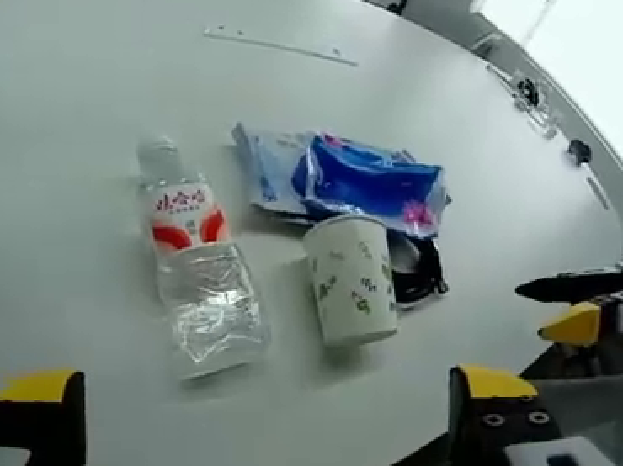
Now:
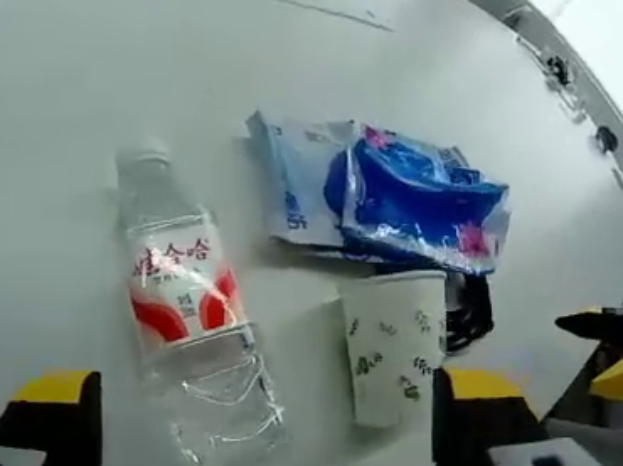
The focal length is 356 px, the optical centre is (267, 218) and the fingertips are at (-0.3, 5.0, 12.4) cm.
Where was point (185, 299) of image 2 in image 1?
[190, 224]
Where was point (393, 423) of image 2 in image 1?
[352, 336]
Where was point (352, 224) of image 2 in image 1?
[313, 197]
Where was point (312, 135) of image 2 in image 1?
[283, 142]
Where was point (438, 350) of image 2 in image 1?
[383, 277]
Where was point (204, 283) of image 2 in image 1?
[203, 215]
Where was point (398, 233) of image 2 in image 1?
[351, 206]
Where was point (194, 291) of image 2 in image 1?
[196, 219]
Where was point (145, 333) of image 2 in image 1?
[161, 247]
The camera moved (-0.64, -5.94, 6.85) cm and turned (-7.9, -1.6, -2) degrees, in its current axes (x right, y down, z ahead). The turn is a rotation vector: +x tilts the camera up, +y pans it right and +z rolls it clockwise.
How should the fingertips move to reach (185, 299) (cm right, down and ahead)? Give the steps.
In image 1: (190, 224)
Lens distortion: small
Corrected for the turn = (190, 224) rotated by (7.9, 1.6, 2) degrees = (201, 172)
Disparity in y = 172 − 299 = -127 px
Pixels from centre = 172 − 218 = -46 px
Depth = (focal length × move down − pixels from centre × move ahead) ÷ disparity = (356 × (-5.94) − (-46) × 6.85) ÷ (-127) = (-2114.64 − (-315.1)) ÷ (-127) = -1799.54 ÷ (-127) = 14.2 cm
Right of the camera ≈ -3.4 cm
Down from the camera ≈ 3.4 cm
From the fingertips = (right, down, depth) − fingertips = (-3.4, 3.4, 14.2) − (-0.3, 5.0, 12.4) = (-3.1, -1.6, 1.8) cm
Between the fingers? no
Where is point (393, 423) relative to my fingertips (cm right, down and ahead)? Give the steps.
In image 1: (352, 336)
Lens distortion: too large to triangulate
Depth by eye ≈ 15.3 cm
Right of the camera ≈ 6.5 cm
Down from the camera ≈ 10.6 cm
From the fingertips = (right, down, depth) − fingertips = (6.5, 10.6, 15.3) − (-0.3, 5.0, 12.4) = (6.8, 5.6, 2.9) cm
Between the fingers? no
